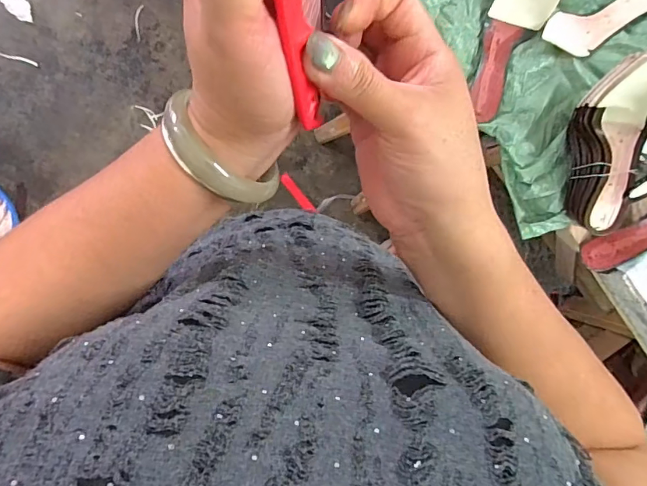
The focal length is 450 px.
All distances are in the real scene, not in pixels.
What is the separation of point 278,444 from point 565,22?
76.3 centimetres

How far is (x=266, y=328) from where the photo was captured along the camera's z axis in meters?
0.21

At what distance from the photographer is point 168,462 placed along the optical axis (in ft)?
0.50

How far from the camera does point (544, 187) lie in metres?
0.69

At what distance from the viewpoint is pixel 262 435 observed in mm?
167

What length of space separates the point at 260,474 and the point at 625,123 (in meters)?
0.67

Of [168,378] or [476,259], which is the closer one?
[168,378]

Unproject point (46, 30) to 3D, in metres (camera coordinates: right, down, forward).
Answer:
(-0.810, -0.624, 1.274)

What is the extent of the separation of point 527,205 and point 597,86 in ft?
0.66

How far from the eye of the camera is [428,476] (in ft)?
0.53

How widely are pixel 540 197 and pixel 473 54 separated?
24.8 centimetres

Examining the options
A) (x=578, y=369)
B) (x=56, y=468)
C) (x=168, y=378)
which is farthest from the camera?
(x=578, y=369)

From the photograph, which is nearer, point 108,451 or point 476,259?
point 108,451

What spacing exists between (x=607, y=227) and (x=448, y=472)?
0.60 m

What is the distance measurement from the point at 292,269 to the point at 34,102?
136.9 cm

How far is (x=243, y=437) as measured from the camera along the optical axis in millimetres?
165

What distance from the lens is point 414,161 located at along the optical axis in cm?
19.9

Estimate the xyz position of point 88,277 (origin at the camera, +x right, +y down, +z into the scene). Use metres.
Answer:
(-0.123, 0.018, 0.236)

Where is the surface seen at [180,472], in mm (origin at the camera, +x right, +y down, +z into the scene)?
(-47, 75, 151)

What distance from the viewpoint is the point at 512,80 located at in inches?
26.52

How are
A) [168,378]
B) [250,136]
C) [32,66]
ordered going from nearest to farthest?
[168,378] < [250,136] < [32,66]

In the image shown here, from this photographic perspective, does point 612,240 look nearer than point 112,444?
No

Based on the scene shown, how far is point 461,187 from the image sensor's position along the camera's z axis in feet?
0.69
